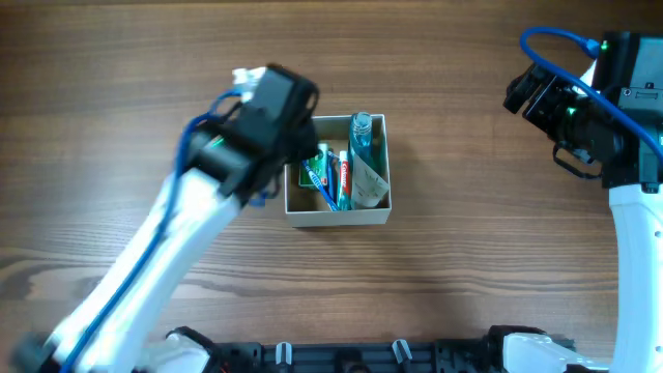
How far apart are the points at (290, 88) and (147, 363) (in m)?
0.308
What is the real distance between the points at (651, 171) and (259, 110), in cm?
36.7
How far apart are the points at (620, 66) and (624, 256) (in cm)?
18.1
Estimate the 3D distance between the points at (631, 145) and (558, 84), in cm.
17.6
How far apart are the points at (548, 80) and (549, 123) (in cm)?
5.2
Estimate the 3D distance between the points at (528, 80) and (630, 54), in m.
0.142
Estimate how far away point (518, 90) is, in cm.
58.1
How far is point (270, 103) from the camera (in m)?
0.500
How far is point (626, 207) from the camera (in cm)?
41.5
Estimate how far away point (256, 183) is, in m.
0.472
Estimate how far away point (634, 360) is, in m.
0.395
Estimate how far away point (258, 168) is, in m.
0.463
